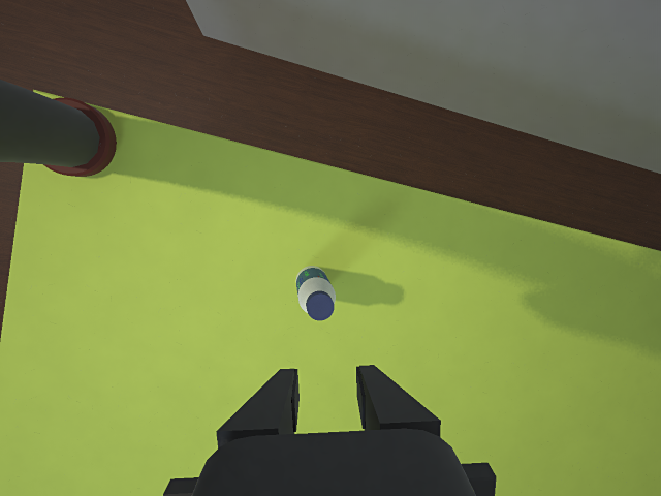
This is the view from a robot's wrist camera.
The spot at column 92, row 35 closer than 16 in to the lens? No
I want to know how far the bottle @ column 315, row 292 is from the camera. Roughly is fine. 38 cm
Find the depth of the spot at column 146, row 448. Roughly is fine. 50 cm
